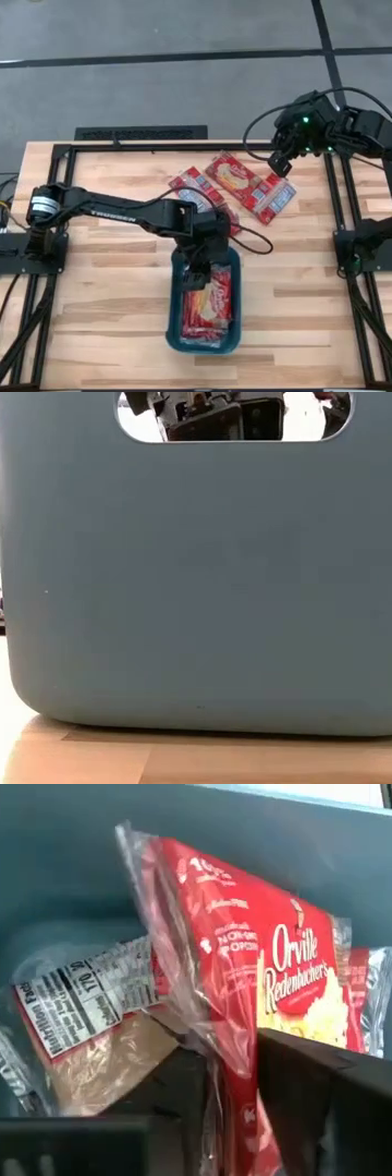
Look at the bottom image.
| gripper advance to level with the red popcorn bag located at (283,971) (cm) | 1.3 |
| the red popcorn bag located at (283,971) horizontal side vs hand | right |
